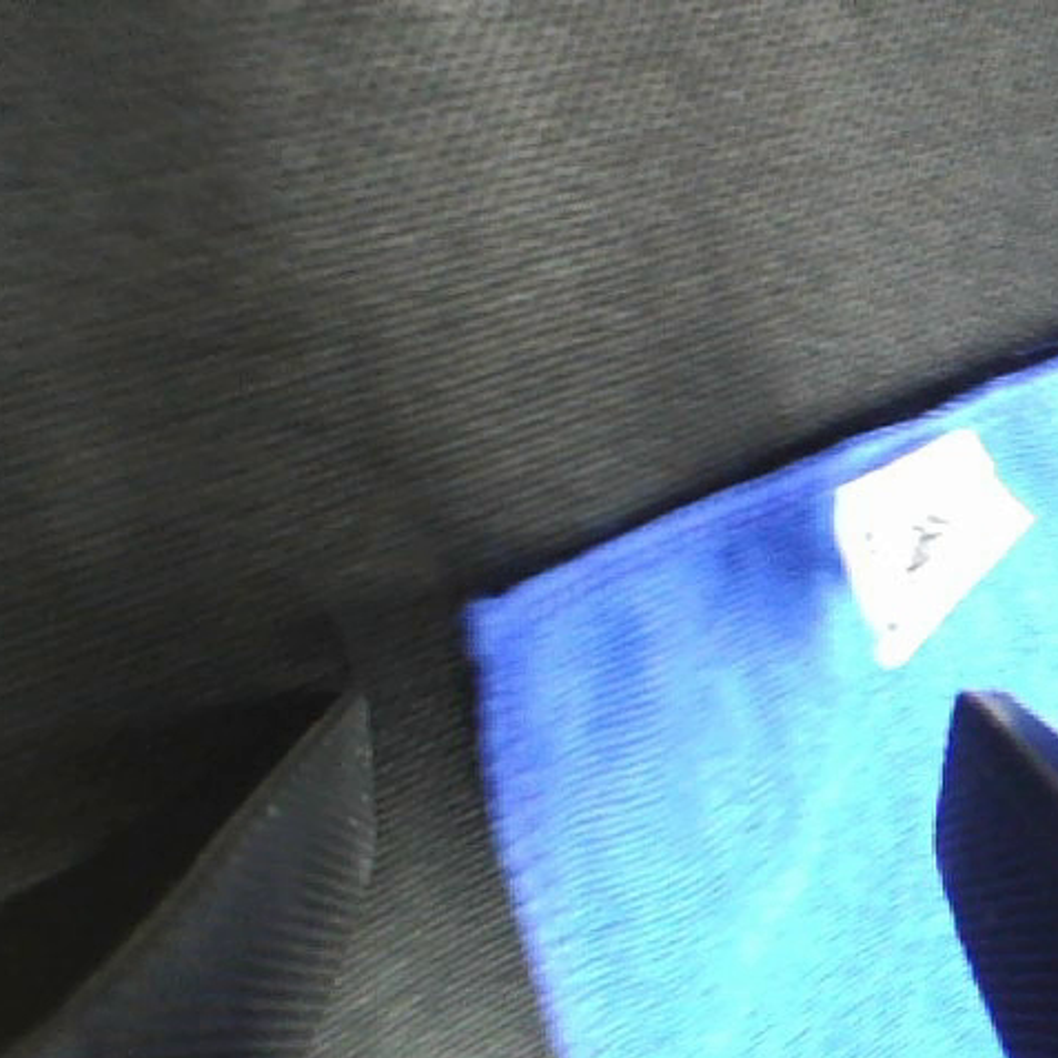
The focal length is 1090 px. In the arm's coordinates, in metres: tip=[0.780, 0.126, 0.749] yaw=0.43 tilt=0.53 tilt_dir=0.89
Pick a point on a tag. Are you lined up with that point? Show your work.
Tag: pixel (923, 542)
Going straight down, the gripper lands at: (607, 735)
Gap right in the image ≈ 0.048 m
Gap up in the image ≈ 0.020 m
Image right, in the arm's axes = (cos(yaw), sin(yaw)) = (cos(0.43), sin(0.43)) = (0.909, 0.417)
Image up, in the arm's axes = (-sin(yaw), cos(yaw)) = (-0.417, 0.909)
Move = gap right × image right + gap up × image up = 0.048 × (0.909, 0.417) + 0.020 × (-0.417, 0.909) = (0.035, 0.038) m
New position = tip + move = (0.780, 0.126) + (0.035, 0.038) = (0.815, 0.164) m
Distance to move = √(0.035² + 0.038²) = 0.052 m
Lined up (within 0.02 m)? 0.052 ≥ 0.02, so no
